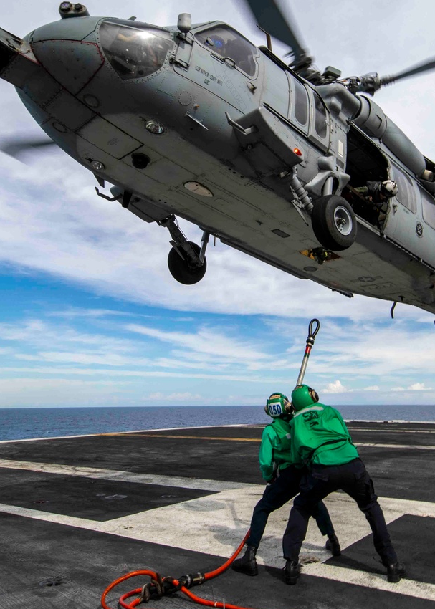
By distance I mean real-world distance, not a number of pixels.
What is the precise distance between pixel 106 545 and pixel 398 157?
10786mm

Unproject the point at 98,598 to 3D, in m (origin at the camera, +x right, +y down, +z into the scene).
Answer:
(-0.98, 2.44, 4.72)

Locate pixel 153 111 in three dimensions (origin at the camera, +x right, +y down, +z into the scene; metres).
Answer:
(-1.01, -3.11, 7.98)

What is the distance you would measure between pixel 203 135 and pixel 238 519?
19.0 feet

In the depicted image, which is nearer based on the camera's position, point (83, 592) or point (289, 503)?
point (83, 592)

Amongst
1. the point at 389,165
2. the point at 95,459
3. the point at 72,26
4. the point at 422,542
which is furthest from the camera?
the point at 95,459

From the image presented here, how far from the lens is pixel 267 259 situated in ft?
40.3

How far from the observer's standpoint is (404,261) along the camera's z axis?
41.3 feet

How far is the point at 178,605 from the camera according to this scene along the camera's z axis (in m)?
4.48

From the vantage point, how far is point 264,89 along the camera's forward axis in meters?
8.96

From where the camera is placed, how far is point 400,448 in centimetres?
1439

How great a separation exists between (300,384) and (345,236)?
429 centimetres

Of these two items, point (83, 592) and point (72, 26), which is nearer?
point (83, 592)

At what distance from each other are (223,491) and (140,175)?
225 inches

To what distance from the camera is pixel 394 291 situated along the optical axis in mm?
14106

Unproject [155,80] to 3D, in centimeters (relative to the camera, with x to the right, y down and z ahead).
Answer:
(-96, -354, 778)

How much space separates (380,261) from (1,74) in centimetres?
893

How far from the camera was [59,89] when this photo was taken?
26.3 feet

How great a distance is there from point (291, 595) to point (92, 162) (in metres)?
7.31

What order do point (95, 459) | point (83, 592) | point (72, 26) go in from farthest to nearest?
point (95, 459), point (72, 26), point (83, 592)

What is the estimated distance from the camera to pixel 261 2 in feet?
24.8

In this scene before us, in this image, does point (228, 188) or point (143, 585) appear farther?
point (228, 188)

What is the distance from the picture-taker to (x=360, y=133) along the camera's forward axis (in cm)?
1103
